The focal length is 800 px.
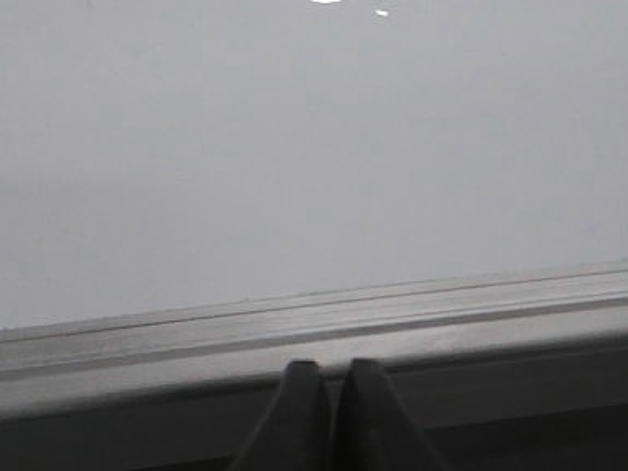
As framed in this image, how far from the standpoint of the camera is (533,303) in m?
0.198

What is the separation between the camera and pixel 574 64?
210mm

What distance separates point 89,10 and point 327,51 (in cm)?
6.0

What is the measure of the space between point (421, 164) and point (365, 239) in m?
0.024

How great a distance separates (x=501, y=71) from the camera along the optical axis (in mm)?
208

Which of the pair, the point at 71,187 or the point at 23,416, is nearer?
the point at 23,416

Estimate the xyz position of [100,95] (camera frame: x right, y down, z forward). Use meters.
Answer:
(-0.052, -0.034, 0.198)

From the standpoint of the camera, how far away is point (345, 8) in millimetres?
206

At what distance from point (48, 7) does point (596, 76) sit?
0.464ft

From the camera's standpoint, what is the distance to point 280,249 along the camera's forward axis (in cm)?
19.8

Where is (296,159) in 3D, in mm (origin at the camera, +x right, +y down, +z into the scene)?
(-4, -19, 201)

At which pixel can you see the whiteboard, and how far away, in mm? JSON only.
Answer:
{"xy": [138, 76], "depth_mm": 199}

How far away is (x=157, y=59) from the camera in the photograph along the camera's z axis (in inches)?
7.88

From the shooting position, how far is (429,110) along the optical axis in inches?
8.08

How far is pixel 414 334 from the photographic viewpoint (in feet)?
0.630
